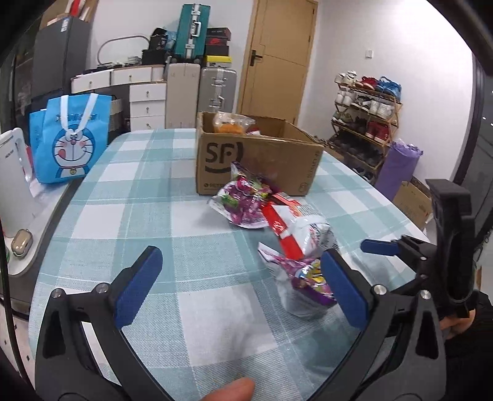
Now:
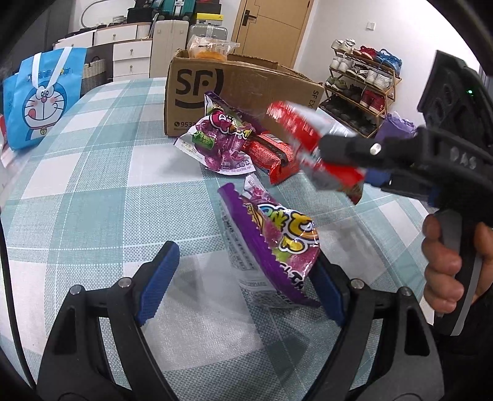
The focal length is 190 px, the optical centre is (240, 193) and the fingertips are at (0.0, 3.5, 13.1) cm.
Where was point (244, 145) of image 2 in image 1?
[261, 204]
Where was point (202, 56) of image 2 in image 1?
[225, 131]
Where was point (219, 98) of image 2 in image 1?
[242, 166]
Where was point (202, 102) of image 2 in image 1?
[227, 168]
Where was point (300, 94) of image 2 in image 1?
[305, 156]
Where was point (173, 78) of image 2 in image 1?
[203, 150]
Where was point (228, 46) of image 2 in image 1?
[245, 123]
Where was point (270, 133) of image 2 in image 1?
[283, 191]
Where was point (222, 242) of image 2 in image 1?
[248, 278]
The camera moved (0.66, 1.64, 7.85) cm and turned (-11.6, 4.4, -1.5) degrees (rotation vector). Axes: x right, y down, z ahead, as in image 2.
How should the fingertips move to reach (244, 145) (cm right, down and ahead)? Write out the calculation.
Same point in image 1: (261, 204)
Lens distortion: small
Without the rotation = (261, 204) rotated by (11.6, -4.4, 1.5) degrees = (247, 166)
Parallax in y = 166 - 145 = 21 px
Pixels from centre = 166 - 193 = -27 px
Depth = (focal length * move down - pixels from centre * move ahead) / parallax = (190 * 1.64 - (-27) * 7.85) / 21 = (311.6 - (-211.95)) / 21 = 523.55 / 21 = 24.9 cm
Right of the camera ≈ 0.4 cm
Down from the camera ≈ -6.5 cm
From the fingertips = (right, down, depth) - fingertips = (0.4, -6.5, 24.9) - (0.0, 3.5, 13.1) = (0.4, -10.0, 11.8) cm
Would closing now pinch that exact spot? no
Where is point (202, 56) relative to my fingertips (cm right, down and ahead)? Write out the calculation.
Same point in image 1: (225, 131)
Lens distortion: too large to triangulate
Estimated depth ≈ 20.3 cm
Right of the camera ≈ -5.2 cm
Down from the camera ≈ -18.3 cm
From the fingertips = (right, down, depth) - fingertips = (-5.2, -18.3, 20.3) - (0.0, 3.5, 13.1) = (-5.2, -21.8, 7.2) cm
Would closing now pinch that exact spot? no
